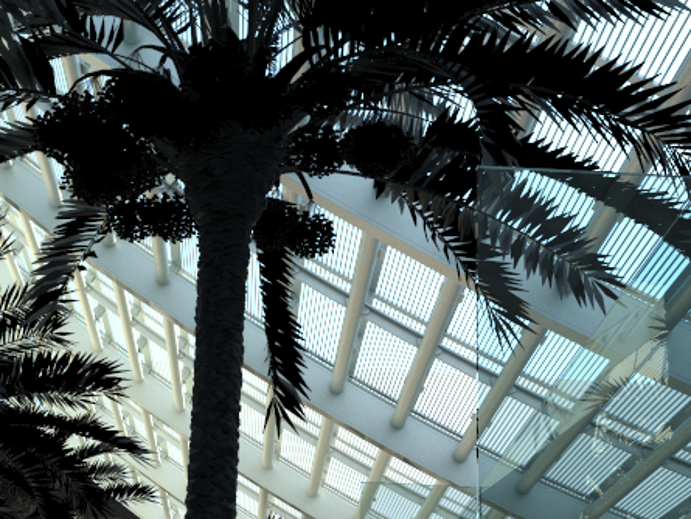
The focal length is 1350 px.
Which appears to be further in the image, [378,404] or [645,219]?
[378,404]

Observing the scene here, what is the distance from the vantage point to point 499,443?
2.77 m

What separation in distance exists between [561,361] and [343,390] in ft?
51.7

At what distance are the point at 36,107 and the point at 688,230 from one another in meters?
14.7

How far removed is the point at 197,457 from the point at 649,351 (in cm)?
361

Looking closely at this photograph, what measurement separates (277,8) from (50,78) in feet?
3.65

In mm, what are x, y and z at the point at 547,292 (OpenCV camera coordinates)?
(427, 75, 2913)

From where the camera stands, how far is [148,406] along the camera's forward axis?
2448 cm

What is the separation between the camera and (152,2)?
6.52 m

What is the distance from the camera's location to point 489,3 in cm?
618

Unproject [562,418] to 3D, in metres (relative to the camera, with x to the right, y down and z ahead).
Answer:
(0.45, 0.33, 2.80)

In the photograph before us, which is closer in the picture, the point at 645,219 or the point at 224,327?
the point at 645,219

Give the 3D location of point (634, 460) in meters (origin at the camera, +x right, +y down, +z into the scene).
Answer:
(0.59, 0.41, 2.78)

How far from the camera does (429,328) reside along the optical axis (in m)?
15.0

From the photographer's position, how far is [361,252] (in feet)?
46.8

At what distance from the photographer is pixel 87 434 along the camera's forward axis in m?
12.0

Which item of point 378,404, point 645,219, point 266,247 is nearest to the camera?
point 645,219

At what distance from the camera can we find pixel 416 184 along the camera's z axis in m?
7.50

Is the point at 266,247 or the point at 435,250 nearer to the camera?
the point at 266,247

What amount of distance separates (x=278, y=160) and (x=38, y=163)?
44.2 ft

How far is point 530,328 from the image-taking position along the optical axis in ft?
9.44

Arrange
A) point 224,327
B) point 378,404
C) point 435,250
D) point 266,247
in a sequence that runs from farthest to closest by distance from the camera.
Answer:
1. point 378,404
2. point 435,250
3. point 266,247
4. point 224,327

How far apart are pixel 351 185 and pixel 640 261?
10041 millimetres
